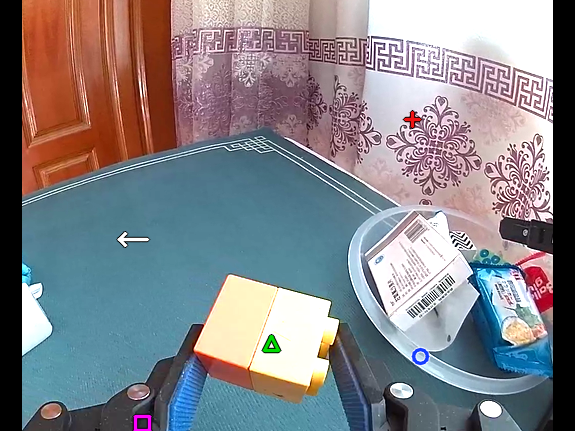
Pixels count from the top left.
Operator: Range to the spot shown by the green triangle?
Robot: The depth is 9.1 centimeters.
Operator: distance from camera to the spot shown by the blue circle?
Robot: Somewhere near 16.9 centimeters.
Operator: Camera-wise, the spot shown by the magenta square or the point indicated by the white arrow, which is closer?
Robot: The spot shown by the magenta square is in front.
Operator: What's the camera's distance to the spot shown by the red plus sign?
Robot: It's about 38.3 centimeters away.
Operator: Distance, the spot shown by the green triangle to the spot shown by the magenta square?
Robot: Around 4.6 centimeters.
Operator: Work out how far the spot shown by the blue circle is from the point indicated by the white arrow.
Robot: It's about 30.6 centimeters.
